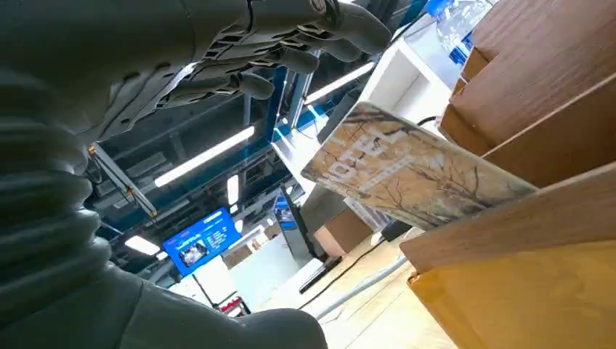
Find the depth of point 409,15. Report lengths in inches. Roughly is fine.
171
what depth is point 325,113 at
Report lengths in inches. Roughly is fine.
191
Identify the one closer to the camera: point 436,64 or point 458,153.
point 458,153
For point 429,27 and point 452,31, whose distance to the camera is larger?
point 429,27
Determine whether point 425,24 is positioned at a distance of less than 7 inches from the camera. Yes or no?
no
What distance is there between point 436,64 and point 429,27 (inches)? Roughly is fine.
2
